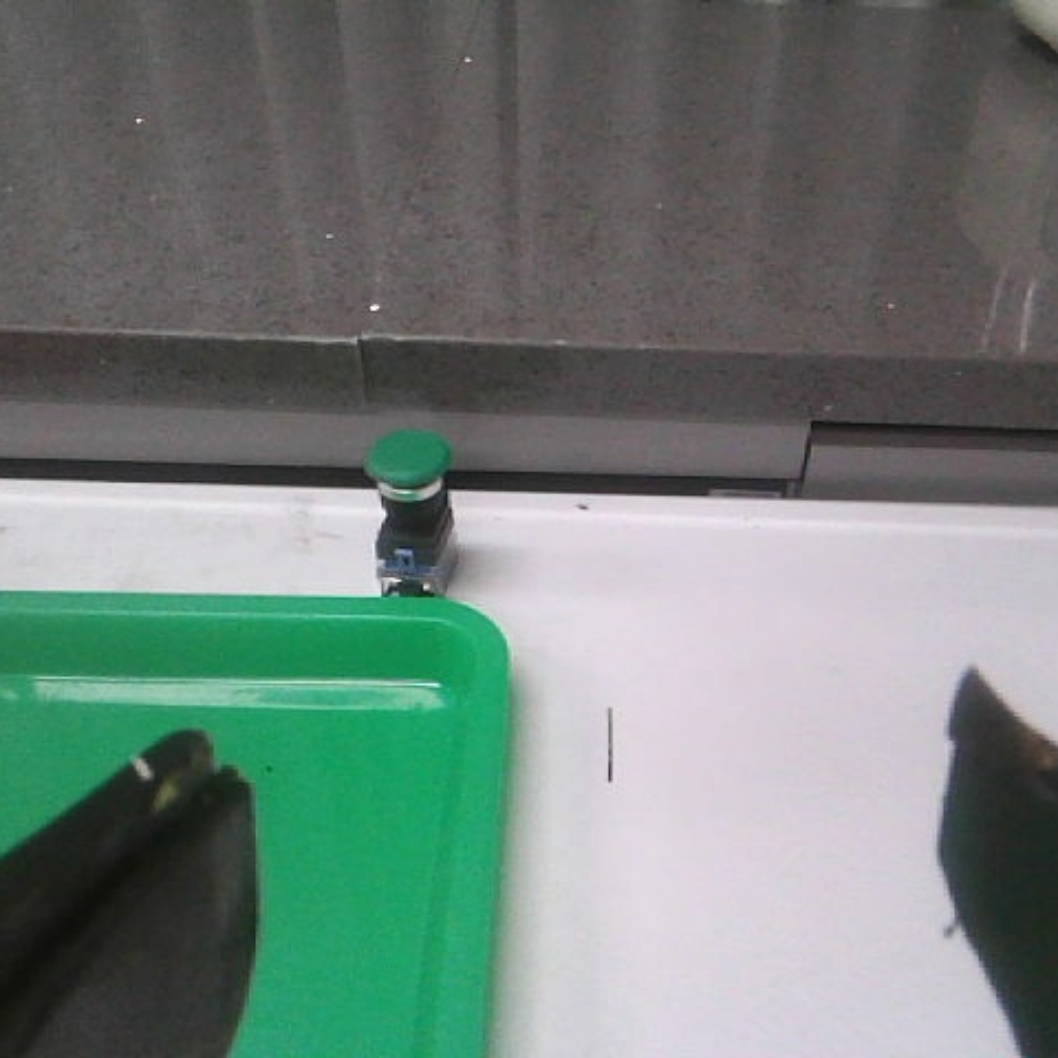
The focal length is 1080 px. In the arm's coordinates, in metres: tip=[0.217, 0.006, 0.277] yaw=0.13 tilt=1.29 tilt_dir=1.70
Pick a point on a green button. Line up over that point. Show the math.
Green button: at (408, 457)
Where the gripper would land: below the picture
Gap right in the picture ~ -0.078 m
Gap up in the picture ~ 0.325 m
Picture right, in the arm's axes = (cos(yaw), sin(yaw)) = (cos(0.13), sin(0.13)) = (0.992, 0.130)
Picture up, in the arm's axes = (-sin(yaw), cos(yaw)) = (-0.130, 0.992)
Move = gap right * picture right + gap up * picture up = -0.078 * (0.992, 0.130) + 0.325 * (-0.130, 0.992) = (-0.120, 0.312) m
New position = tip + move = (0.217, 0.006) + (-0.120, 0.312) = (0.097, 0.318) m
Distance to move = sqrt((-0.120)**2 + 0.312**2) = 0.334 m
Lined up to begin with (within 0.02 m)? 0.334 >= 0.02, so no
